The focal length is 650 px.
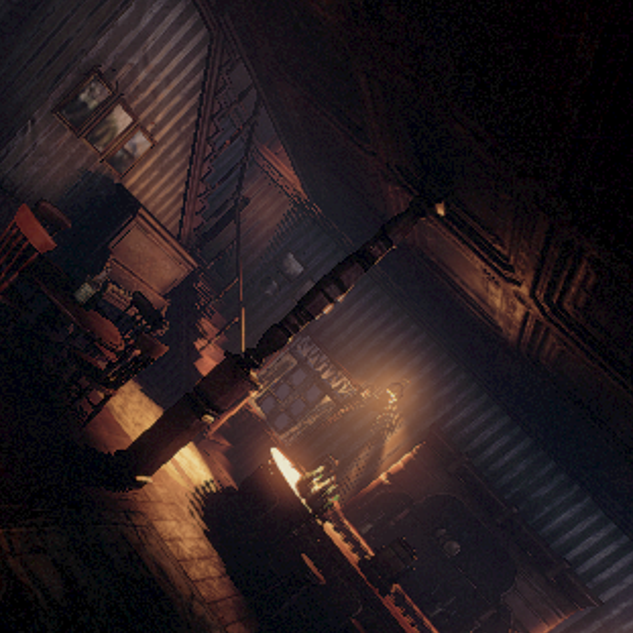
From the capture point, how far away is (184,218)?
33.0 feet

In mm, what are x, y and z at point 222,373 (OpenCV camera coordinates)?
(-891, 547, 6045)

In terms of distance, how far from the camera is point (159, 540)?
567 centimetres

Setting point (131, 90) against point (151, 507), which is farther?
point (131, 90)

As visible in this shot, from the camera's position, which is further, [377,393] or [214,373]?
[377,393]

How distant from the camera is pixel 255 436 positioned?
36.0 ft

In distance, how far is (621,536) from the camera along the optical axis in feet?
31.4

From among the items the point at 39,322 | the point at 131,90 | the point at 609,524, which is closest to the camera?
the point at 39,322

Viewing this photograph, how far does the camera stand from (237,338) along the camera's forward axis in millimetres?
11637

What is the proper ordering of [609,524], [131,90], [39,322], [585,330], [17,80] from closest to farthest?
[585,330] < [39,322] < [17,80] < [131,90] < [609,524]

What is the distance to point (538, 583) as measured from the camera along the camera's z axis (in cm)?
919

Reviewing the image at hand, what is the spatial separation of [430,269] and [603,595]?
16.8ft

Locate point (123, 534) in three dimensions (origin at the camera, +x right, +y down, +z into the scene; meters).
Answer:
(-1.62, 1.83, 5.07)

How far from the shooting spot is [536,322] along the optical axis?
269 inches

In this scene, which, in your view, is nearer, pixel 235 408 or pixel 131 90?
pixel 131 90

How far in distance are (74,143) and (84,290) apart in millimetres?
2236

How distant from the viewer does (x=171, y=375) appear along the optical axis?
1025 centimetres

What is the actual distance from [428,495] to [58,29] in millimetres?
7661

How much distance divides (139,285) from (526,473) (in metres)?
6.25

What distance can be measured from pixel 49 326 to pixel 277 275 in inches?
230

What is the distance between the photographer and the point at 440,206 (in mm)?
6208

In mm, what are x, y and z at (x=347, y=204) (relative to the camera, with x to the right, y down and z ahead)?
(326, -1482, 9924)

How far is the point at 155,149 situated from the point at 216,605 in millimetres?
5842
